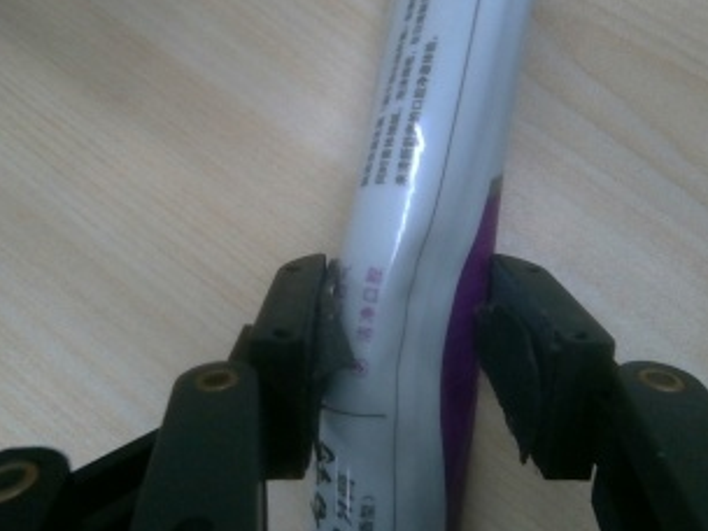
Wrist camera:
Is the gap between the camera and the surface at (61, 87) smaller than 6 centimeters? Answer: Nope.
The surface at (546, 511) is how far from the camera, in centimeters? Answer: About 11.8 centimeters.
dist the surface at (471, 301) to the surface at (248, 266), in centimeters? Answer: About 6.4 centimeters.
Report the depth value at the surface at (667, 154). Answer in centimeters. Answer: About 12.3 centimeters.
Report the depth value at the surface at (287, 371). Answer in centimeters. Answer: About 7.1 centimeters.
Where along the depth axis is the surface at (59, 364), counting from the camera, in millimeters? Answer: About 133 millimeters.
